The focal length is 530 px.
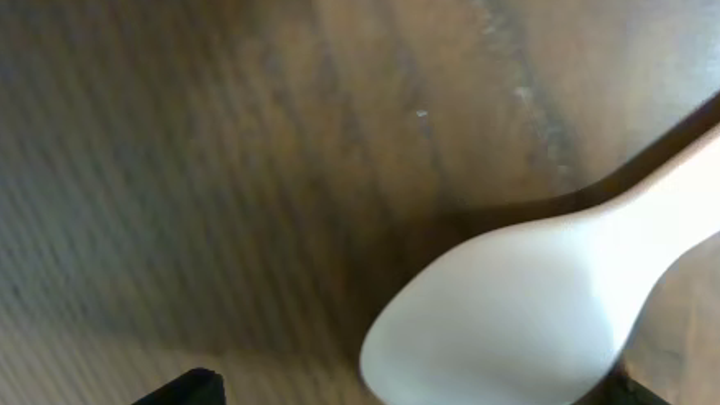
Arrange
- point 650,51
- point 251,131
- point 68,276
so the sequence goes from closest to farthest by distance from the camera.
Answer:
point 650,51, point 251,131, point 68,276

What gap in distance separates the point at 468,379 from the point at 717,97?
0.061 metres

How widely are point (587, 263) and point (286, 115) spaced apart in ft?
0.172

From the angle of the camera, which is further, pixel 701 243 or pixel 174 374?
pixel 174 374

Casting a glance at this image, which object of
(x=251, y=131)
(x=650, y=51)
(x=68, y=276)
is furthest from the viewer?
(x=68, y=276)

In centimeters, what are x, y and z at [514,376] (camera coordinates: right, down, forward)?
(2.8, 3.1, 9.2)

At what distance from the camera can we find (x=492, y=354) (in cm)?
9.1

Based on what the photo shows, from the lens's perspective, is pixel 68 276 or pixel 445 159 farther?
pixel 68 276

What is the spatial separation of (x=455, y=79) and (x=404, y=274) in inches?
1.33

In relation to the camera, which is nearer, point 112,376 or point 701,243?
point 701,243

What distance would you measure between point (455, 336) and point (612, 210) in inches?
1.36

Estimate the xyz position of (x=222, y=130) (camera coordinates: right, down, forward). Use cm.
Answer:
(-2.2, -1.2, 8.9)

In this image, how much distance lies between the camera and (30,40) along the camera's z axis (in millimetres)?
93

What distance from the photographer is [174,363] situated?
0.114 m

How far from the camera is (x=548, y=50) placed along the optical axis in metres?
0.071

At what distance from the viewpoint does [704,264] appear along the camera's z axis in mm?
75

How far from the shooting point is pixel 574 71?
0.232 feet

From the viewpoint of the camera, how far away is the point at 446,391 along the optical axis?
9.7 centimetres

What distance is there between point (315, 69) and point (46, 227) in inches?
2.56

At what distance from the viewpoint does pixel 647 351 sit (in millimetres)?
83

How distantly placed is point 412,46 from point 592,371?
0.062m

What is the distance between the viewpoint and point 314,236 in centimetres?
9.2

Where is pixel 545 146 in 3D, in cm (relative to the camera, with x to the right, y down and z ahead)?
(2.7, -0.8, 7.6)
